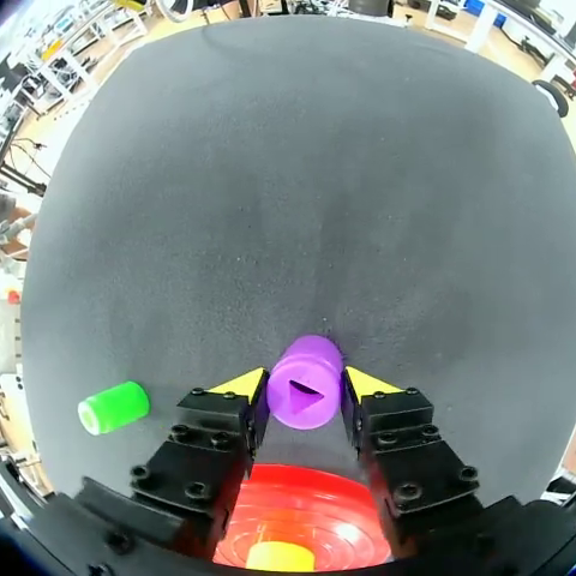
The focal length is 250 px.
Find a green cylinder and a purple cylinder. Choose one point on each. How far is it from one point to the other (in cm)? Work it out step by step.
Green cylinder: pixel (114, 407), depth ≈ 10.6 cm
Purple cylinder: pixel (303, 382), depth ≈ 8.2 cm
Offset in the image plane ≈ 12.8 cm
Depth offset = 10.6 - 8.2 = 2.4 cm
Straight-line distance = √(offset in the image plane² + depth offset²) = √(12.8² + 2.4²) = 13.0 cm
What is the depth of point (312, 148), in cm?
15.4
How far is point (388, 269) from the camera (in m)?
0.14
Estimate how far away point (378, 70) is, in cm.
16.3
